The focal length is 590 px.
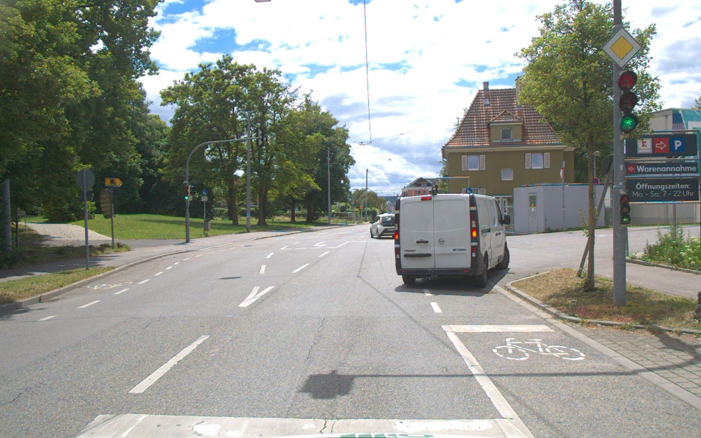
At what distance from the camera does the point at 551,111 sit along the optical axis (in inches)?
469

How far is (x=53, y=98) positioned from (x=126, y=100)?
521 inches

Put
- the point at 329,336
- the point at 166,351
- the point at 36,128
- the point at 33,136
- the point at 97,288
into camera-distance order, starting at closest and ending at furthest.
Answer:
the point at 166,351 → the point at 329,336 → the point at 36,128 → the point at 33,136 → the point at 97,288

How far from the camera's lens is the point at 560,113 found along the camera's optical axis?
38.1 ft

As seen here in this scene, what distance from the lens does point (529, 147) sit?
50.8 m

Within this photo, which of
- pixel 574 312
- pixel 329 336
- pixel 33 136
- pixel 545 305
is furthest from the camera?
pixel 33 136

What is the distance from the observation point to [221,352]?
6704mm

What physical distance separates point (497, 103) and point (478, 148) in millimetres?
6060

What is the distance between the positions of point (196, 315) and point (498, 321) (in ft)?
15.2

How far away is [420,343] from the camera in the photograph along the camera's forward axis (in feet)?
23.6

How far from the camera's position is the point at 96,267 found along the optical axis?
19.2m

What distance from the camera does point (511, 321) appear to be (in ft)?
28.3

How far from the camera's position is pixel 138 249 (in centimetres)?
2940

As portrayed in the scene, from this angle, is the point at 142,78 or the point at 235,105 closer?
the point at 142,78

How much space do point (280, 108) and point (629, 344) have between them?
57457 millimetres

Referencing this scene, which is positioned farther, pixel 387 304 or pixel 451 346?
pixel 387 304

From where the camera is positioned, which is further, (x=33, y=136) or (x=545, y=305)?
(x=33, y=136)

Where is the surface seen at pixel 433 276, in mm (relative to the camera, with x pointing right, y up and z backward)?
(1587, -1192, -12115)

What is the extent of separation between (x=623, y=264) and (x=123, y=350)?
12519 millimetres

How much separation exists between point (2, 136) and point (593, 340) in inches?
457

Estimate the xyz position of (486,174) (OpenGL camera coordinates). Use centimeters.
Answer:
(1141, 343, -5145)

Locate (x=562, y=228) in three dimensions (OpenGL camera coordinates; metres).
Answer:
(11.53, -0.70, -32.87)

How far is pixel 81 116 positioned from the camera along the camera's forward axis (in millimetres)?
20194
